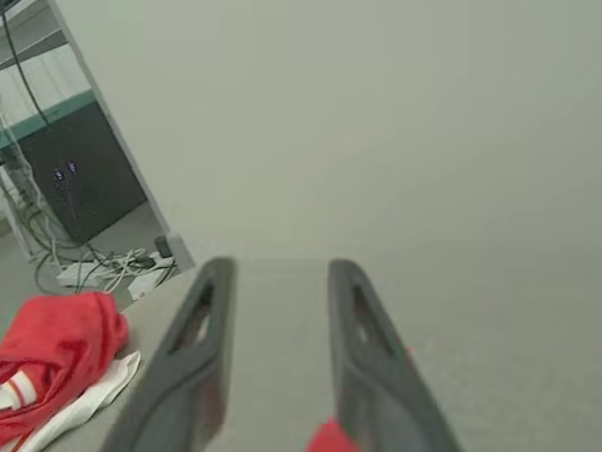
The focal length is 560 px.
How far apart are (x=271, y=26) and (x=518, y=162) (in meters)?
0.367

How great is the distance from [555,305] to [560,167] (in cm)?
29.6

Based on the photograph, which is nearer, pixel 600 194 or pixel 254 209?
pixel 600 194

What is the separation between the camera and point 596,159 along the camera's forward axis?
585 millimetres

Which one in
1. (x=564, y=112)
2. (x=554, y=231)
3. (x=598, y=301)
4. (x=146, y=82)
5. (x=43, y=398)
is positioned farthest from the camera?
(x=146, y=82)

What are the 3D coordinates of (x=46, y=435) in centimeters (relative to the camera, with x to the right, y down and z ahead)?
(-18.3, 15.0, 39.3)

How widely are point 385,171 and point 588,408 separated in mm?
517

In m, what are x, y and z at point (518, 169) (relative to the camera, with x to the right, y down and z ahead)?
(0.247, -0.064, 0.645)

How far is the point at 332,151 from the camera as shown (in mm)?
806

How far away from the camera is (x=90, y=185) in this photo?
1768 mm

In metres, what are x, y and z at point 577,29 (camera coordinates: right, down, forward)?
(0.262, -0.187, 0.540)

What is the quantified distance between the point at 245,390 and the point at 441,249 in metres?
0.459

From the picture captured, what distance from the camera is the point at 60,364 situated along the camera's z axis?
1.353 ft

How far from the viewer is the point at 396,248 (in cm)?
82.0

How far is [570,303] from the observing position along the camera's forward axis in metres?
0.364

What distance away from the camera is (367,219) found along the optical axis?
0.829 metres

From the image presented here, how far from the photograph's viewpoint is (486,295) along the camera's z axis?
1.321ft

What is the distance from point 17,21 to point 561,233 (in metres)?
1.270

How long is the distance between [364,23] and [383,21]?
2.7cm

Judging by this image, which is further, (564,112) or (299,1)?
(299,1)

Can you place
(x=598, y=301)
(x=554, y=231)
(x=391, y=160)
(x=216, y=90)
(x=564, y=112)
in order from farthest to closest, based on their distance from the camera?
1. (x=216, y=90)
2. (x=391, y=160)
3. (x=554, y=231)
4. (x=564, y=112)
5. (x=598, y=301)

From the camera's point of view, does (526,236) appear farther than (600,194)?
Yes

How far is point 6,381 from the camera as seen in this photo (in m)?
0.435
